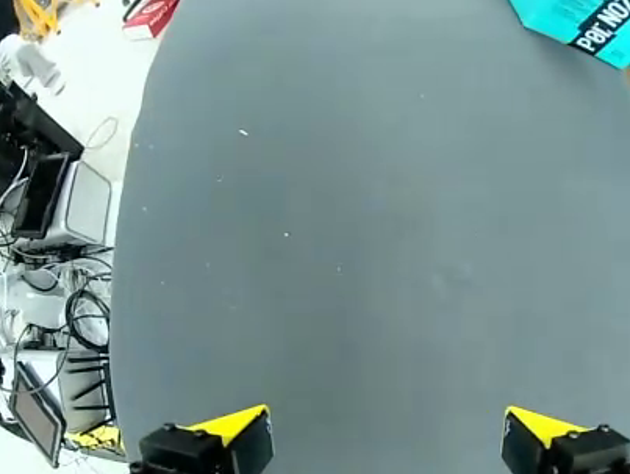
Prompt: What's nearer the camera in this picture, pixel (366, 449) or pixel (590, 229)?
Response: pixel (366, 449)

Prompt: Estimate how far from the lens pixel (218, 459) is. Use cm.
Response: 6.8 centimeters

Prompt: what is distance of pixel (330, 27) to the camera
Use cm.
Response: 31.3 centimeters

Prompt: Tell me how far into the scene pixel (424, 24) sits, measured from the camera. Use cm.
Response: 31.7 centimeters

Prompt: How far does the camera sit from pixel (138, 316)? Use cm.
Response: 23.7 centimeters

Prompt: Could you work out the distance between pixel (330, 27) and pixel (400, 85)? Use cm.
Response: 11.3 centimeters

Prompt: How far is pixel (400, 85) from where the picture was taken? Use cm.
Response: 28.8 centimeters

